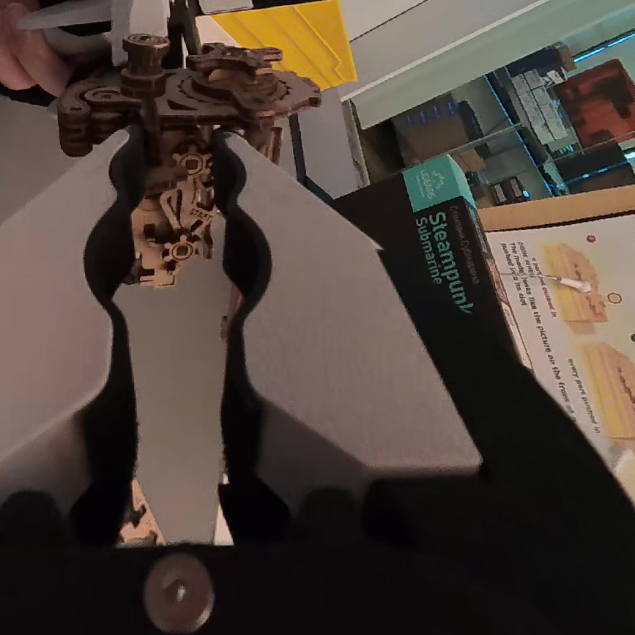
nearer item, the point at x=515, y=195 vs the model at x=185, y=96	the model at x=185, y=96
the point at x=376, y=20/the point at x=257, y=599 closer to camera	the point at x=257, y=599
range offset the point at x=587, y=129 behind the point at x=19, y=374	3.93 m
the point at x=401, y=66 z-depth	3.41 m
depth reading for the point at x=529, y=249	0.56 m
